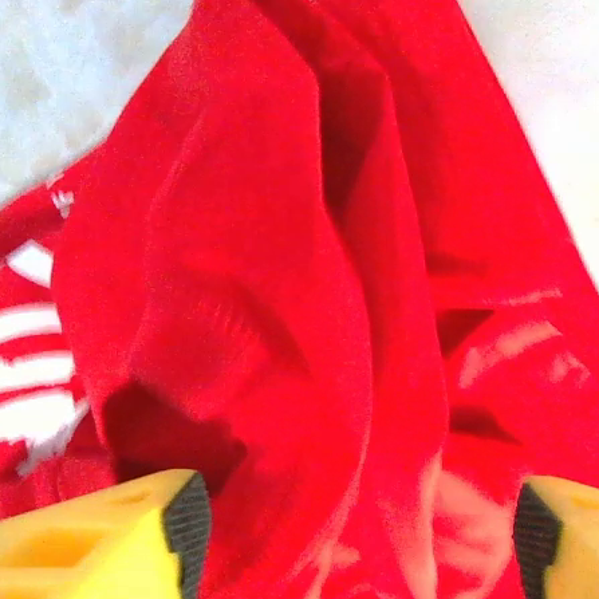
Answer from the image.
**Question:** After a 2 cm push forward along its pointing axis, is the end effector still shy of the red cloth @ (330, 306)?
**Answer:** yes

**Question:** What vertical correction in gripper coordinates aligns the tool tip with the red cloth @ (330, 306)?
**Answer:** 2.1 cm up

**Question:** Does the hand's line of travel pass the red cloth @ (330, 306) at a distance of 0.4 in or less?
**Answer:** no

